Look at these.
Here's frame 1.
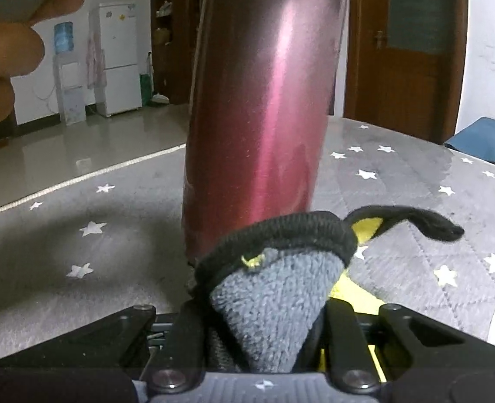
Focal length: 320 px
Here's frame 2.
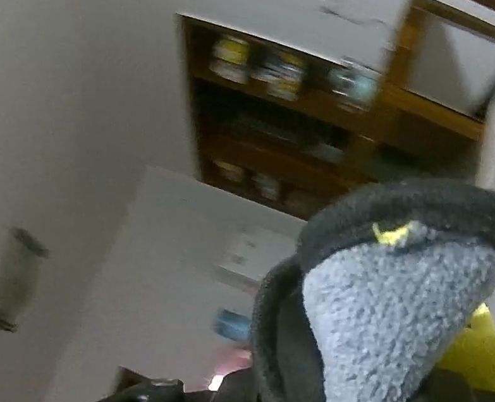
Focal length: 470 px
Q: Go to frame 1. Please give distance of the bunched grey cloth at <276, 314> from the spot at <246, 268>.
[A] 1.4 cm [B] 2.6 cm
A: A
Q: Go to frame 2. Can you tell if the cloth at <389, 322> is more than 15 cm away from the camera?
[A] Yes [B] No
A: B
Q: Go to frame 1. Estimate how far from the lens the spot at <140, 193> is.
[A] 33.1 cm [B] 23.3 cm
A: A
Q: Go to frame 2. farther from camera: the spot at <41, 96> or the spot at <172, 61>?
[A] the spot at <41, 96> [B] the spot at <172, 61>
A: B
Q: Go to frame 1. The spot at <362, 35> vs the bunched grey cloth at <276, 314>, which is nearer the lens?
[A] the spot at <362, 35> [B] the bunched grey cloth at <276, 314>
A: B
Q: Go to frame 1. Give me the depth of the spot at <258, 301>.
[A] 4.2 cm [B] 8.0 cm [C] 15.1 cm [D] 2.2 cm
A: B
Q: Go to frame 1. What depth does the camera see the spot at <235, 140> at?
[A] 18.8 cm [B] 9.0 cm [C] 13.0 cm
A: C
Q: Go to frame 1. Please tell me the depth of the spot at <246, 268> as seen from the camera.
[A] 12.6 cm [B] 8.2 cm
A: B
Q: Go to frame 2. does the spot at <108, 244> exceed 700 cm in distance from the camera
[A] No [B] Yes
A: A
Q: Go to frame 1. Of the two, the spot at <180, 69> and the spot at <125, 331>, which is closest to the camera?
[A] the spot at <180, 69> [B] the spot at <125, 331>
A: B
